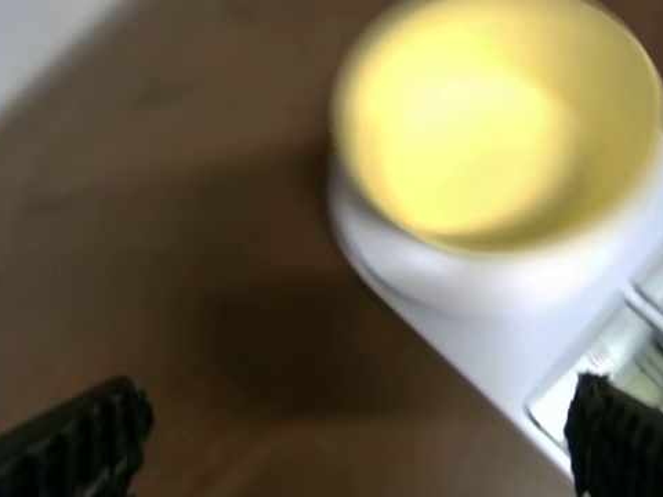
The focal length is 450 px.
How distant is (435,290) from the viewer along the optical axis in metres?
0.197

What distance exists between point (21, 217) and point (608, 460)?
1.209 feet

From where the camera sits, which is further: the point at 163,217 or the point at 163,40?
the point at 163,40

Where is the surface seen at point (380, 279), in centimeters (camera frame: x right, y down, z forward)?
(2.3, 1.5, 21.0)

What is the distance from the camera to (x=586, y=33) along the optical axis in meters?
0.173

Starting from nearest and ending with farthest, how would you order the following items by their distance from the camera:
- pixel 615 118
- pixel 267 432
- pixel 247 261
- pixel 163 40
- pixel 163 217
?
pixel 615 118 < pixel 267 432 < pixel 247 261 < pixel 163 217 < pixel 163 40

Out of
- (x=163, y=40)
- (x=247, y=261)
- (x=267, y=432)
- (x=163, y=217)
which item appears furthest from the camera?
(x=163, y=40)

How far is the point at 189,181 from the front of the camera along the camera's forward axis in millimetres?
298

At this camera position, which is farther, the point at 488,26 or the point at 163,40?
the point at 163,40

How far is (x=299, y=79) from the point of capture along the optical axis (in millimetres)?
304

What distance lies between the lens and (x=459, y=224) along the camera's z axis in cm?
19.9

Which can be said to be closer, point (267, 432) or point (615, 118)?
point (615, 118)

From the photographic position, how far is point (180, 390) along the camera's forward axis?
0.828ft

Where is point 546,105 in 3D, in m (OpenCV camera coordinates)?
(0.100, -0.067, 0.201)

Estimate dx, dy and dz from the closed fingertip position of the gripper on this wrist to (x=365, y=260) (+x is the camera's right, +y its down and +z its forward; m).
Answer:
(0.011, -0.028, 0.116)

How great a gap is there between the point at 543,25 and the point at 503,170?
0.063m

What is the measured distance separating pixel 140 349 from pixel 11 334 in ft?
0.311

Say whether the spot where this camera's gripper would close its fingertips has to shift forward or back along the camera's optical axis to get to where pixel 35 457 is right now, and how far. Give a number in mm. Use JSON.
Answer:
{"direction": "back", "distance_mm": 26}

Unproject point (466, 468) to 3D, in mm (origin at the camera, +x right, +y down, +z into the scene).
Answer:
(62, 102, 202)

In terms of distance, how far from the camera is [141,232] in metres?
0.295

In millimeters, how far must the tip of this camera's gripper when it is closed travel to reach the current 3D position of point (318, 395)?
143

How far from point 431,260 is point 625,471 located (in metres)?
0.127

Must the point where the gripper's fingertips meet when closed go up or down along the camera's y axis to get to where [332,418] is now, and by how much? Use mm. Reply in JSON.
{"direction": "down", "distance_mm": 52}

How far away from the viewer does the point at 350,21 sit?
12.17 inches

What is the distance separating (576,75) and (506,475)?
0.180 metres

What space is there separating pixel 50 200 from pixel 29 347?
0.101m

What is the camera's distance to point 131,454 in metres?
0.096
